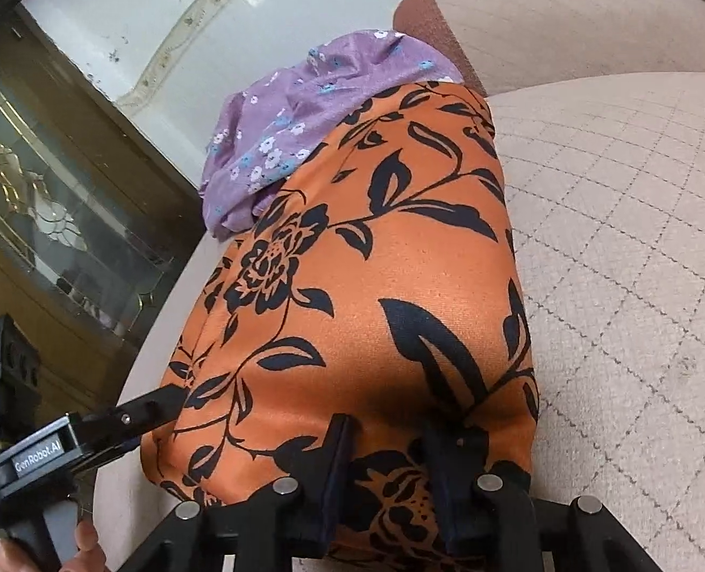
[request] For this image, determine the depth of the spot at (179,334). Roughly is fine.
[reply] The estimated depth of the spot at (179,334) from the camera is 402 millimetres.
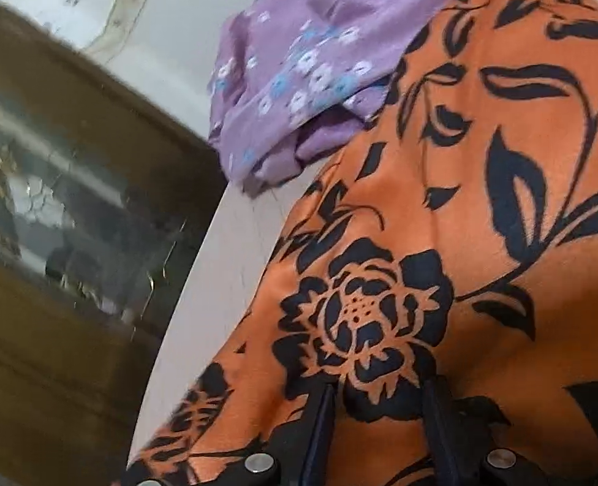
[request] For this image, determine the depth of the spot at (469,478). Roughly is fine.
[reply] The estimated depth of the spot at (469,478) from the camera is 59 millimetres.
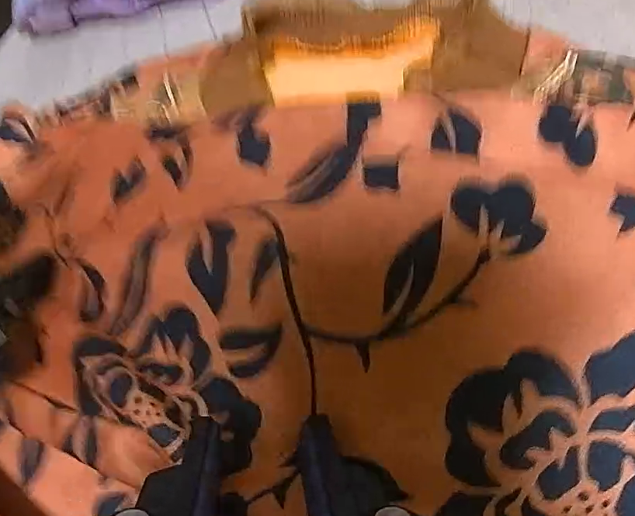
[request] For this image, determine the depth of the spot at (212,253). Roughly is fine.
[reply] The estimated depth of the spot at (212,253) from the camera is 147 millimetres.
